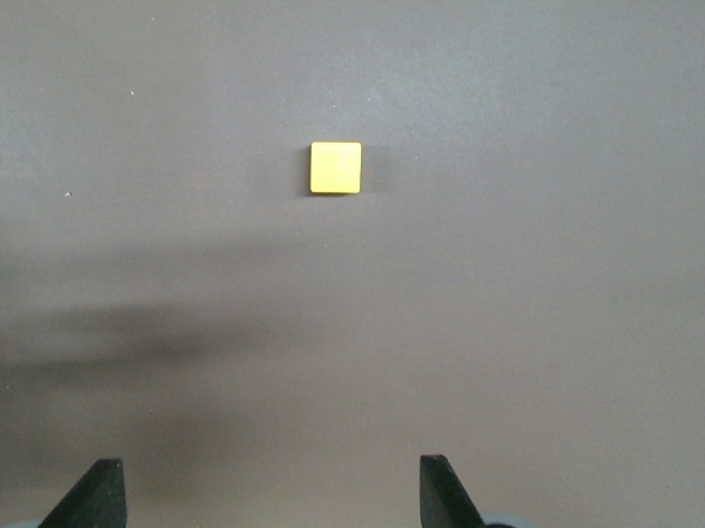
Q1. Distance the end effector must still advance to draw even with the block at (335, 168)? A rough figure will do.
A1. 36 cm

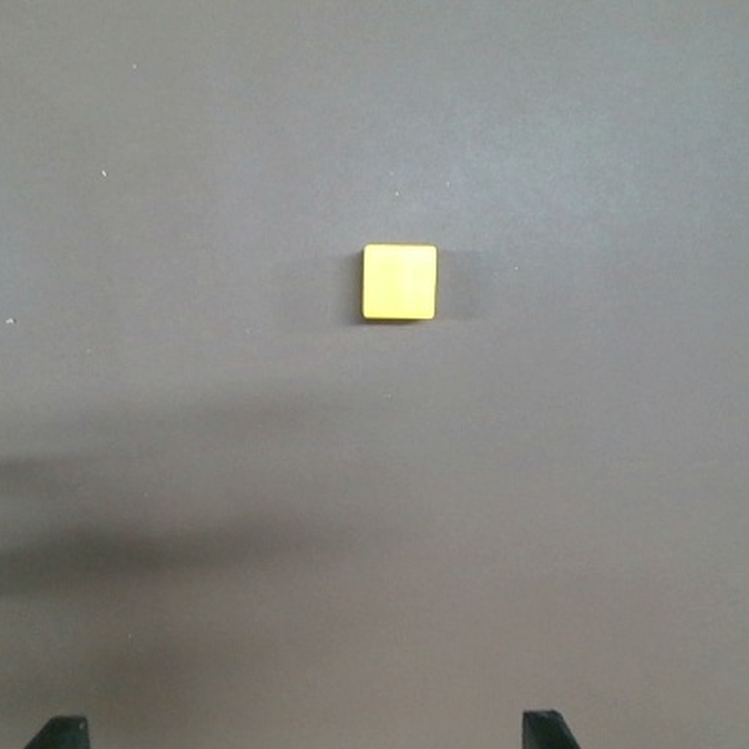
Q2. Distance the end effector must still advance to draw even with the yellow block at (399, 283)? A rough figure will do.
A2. 37 cm

